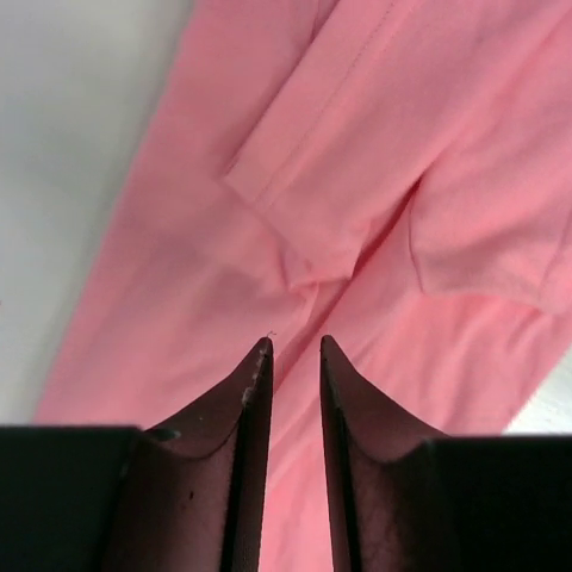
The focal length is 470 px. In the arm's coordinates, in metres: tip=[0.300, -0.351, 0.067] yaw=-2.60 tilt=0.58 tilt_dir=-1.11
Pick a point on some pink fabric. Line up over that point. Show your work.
Pink fabric: pixel (424, 181)
Going straight down, the gripper lands at: (287, 297)
Error right in the picture: about 0.053 m
Error up in the picture: about 0.047 m
Picture right, in the arm's axes = (cos(yaw), sin(yaw)) = (cos(-2.60), sin(-2.60)) = (-0.857, -0.516)
Picture up, in the arm's axes = (-sin(yaw), cos(yaw)) = (0.516, -0.857)
Move = error right * picture right + error up * picture up = 0.053 * (-0.857, -0.516) + 0.047 * (0.516, -0.857) = (-0.021, -0.068) m
New position = tip + move = (0.300, -0.351) + (-0.021, -0.068) = (0.279, -0.419) m
Length of the move = sqrt((-0.021)^2 + (-0.068)^2) = 0.071 m
Lined up to begin with (within 0.02 m)? 0.071 >= 0.02, so no
